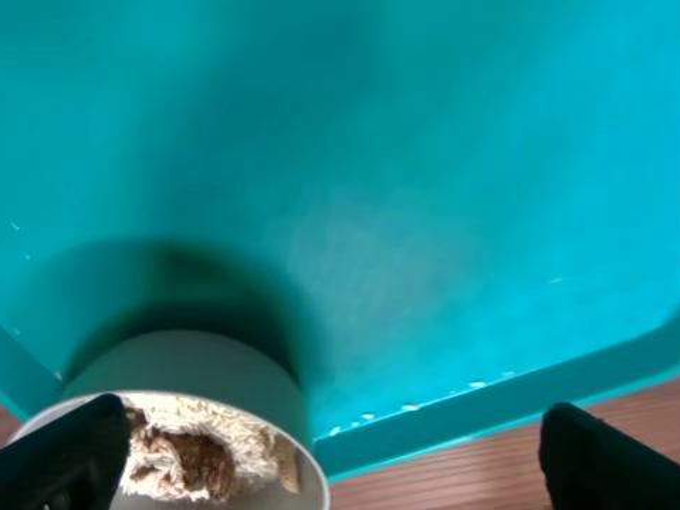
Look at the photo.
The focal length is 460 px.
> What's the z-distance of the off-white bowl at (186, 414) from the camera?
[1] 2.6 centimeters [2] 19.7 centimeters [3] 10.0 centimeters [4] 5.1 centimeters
[2] 19.7 centimeters
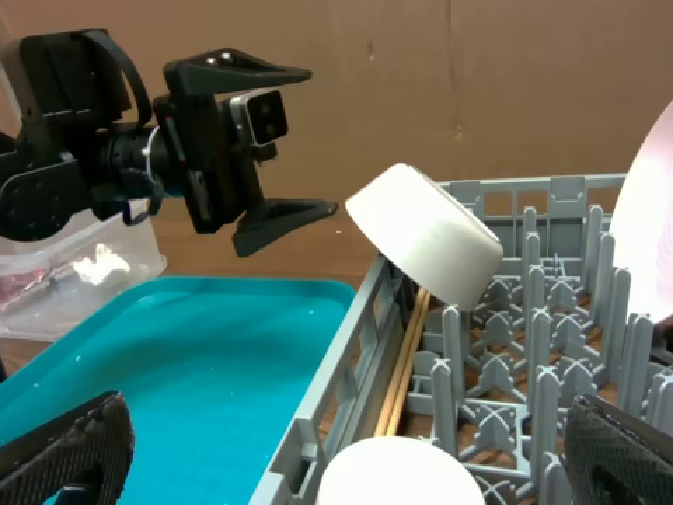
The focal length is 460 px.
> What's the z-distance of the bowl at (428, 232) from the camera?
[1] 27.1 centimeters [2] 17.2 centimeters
[1] 27.1 centimeters
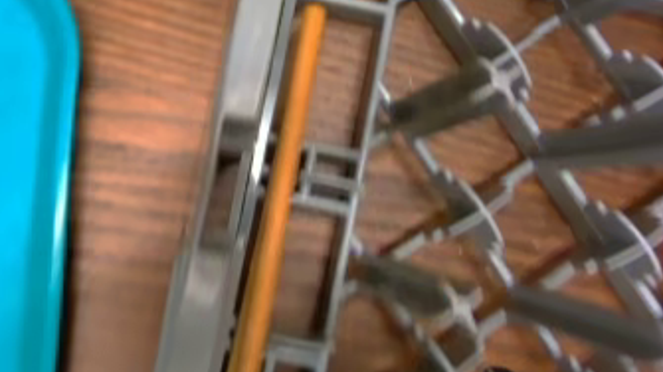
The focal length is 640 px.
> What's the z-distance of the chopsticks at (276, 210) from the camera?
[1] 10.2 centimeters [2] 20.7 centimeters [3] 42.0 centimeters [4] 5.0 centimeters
[2] 20.7 centimeters
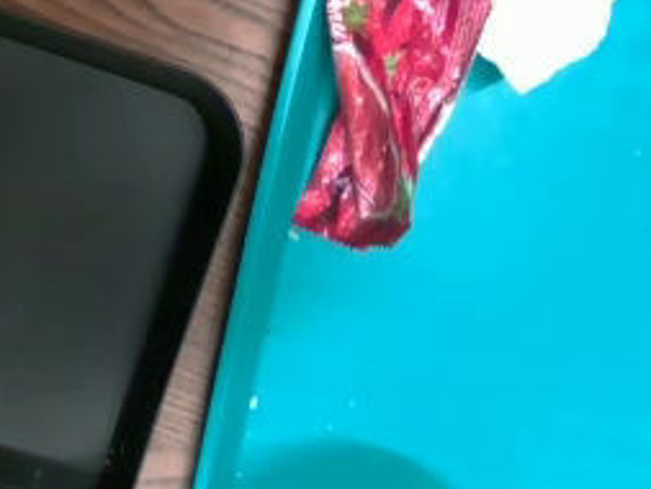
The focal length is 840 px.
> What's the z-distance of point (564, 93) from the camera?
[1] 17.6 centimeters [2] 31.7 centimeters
[2] 31.7 centimeters
